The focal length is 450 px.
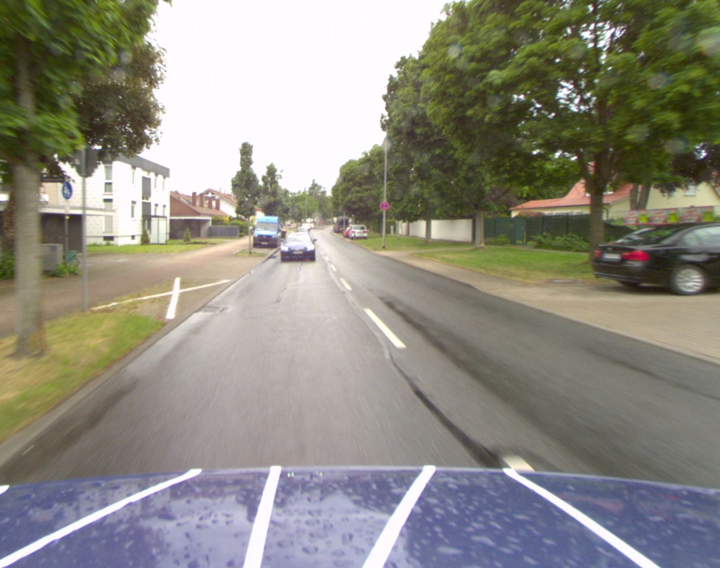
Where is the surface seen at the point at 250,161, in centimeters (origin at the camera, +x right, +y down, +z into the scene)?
(-682, -743, 2627)

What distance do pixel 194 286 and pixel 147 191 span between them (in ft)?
89.7

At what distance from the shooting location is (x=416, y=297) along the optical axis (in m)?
12.3

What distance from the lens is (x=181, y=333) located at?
742 cm

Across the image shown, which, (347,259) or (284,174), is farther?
(284,174)

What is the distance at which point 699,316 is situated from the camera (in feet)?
30.6

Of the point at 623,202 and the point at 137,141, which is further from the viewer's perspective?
the point at 623,202

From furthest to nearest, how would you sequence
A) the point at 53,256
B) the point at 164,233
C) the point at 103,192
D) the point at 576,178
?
the point at 164,233
the point at 103,192
the point at 576,178
the point at 53,256

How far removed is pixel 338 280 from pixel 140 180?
26041 millimetres

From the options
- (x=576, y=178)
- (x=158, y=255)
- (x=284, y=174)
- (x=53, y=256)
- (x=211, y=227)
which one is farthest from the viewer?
(x=211, y=227)

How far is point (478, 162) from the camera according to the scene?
17.8m

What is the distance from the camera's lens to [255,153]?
87.5ft

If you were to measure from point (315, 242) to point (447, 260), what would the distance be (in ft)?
24.9

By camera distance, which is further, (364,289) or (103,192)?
(103,192)

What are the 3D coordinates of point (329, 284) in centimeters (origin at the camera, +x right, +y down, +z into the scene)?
(-114, 0, 1473)

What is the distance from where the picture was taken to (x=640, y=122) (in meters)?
11.0

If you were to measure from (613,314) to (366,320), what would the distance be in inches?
181

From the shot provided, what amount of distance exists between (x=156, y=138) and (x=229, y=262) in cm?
731

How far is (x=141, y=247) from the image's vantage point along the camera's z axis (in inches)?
1152

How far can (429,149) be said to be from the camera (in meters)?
22.9

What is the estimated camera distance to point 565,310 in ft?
33.7

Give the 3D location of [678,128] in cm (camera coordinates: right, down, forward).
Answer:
(640, -330, 1056)

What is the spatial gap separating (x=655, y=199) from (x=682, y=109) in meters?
39.4
